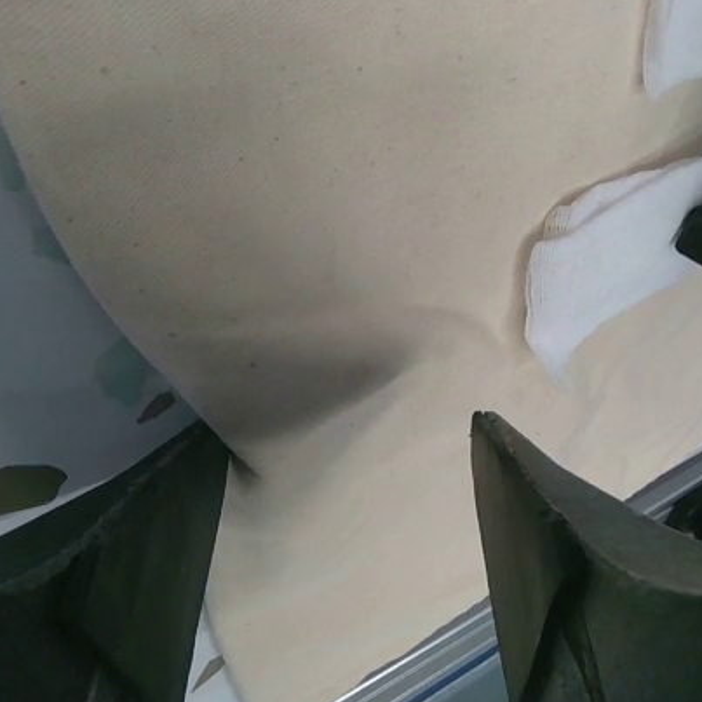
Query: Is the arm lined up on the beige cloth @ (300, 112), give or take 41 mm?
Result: No
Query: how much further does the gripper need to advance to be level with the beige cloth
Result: Looks like 19 mm.
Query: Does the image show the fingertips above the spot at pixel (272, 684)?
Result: Yes.
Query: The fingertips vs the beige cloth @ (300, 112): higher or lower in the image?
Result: The fingertips are lower in the image.
